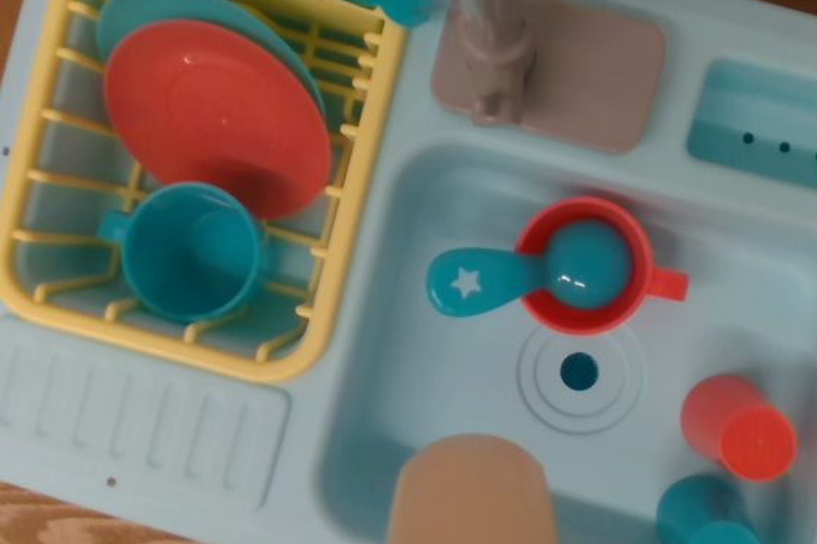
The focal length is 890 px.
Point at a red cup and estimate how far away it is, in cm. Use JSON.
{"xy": [732, 424], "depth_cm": 36.2}
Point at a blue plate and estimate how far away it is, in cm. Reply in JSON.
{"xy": [143, 3], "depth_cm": 34.8}
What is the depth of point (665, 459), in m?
0.417
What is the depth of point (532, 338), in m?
0.421
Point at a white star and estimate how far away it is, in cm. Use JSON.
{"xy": [465, 282], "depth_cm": 36.1}
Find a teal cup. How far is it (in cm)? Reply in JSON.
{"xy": [196, 259], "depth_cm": 41.9}
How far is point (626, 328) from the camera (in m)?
0.417
